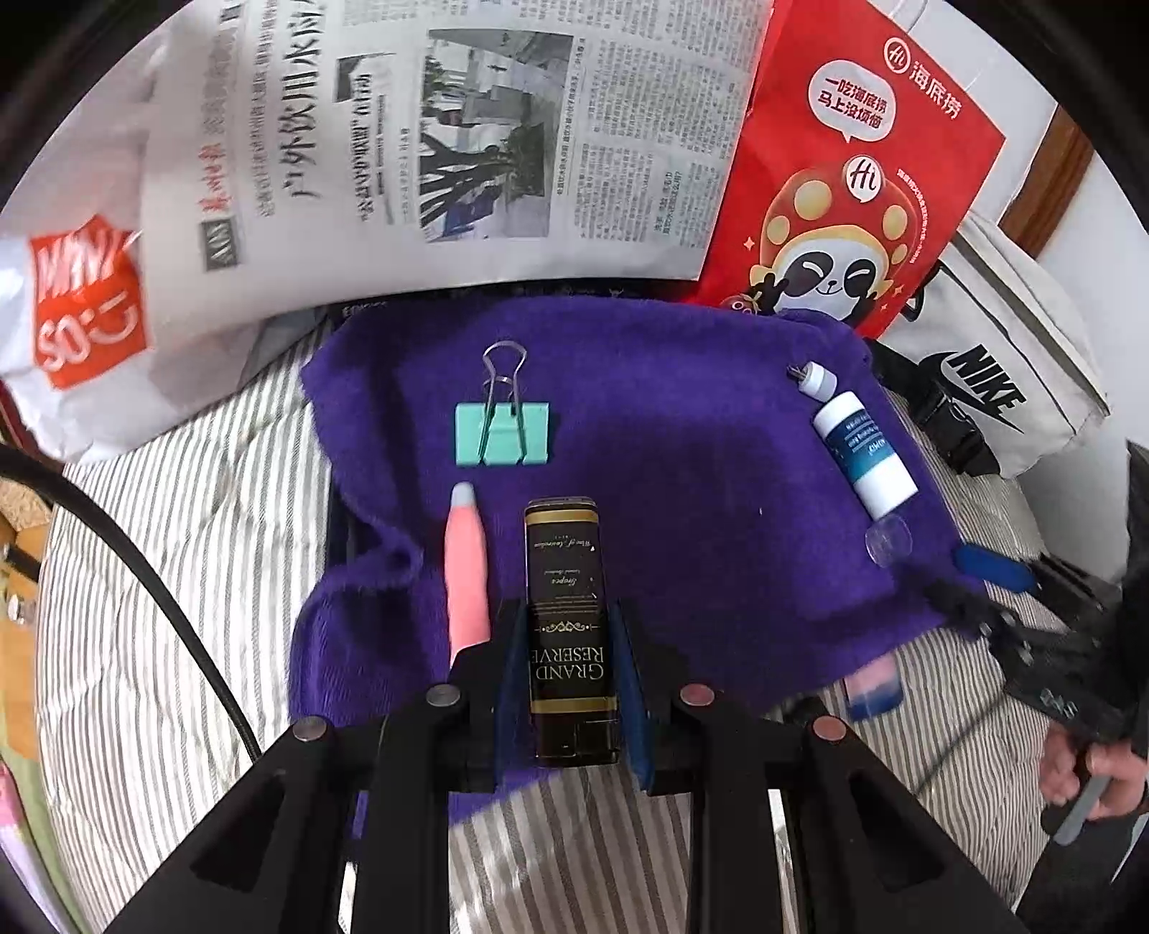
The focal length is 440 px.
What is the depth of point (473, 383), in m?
0.216
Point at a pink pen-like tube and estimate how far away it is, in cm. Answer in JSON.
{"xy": [467, 561], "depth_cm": 16.4}
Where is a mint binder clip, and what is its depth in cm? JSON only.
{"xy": [502, 430], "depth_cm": 19.3}
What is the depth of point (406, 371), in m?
0.202
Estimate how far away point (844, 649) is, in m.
0.179
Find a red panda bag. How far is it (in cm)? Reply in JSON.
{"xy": [848, 179], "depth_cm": 17.5}
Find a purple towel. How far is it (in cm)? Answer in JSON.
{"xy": [683, 446], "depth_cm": 22.4}
